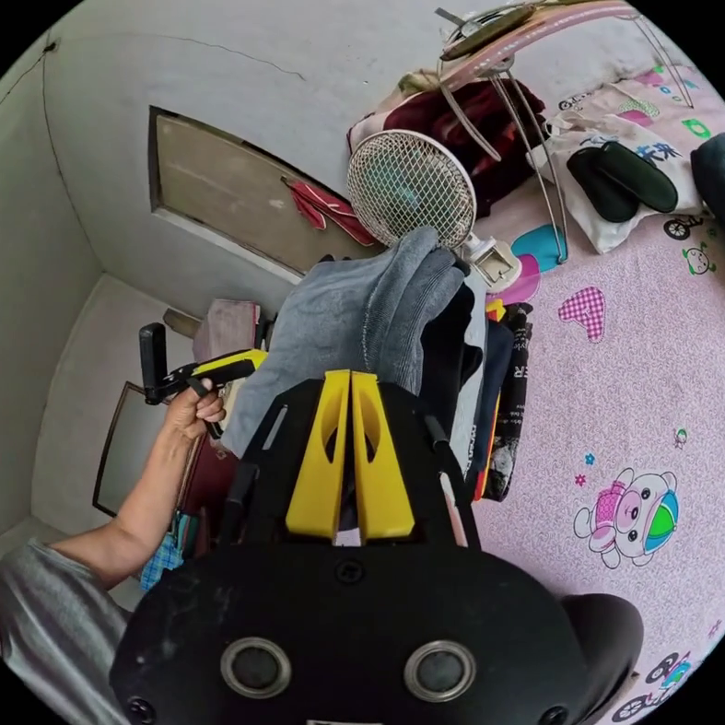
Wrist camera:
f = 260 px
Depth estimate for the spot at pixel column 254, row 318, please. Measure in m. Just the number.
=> 2.047
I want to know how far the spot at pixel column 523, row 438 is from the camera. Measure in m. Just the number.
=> 0.315
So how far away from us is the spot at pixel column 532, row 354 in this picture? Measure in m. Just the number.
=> 0.349
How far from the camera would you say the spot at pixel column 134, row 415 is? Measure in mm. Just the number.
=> 2479
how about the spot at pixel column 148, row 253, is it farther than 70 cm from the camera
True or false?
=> True.
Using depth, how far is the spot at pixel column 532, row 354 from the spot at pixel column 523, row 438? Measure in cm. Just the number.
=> 12.6
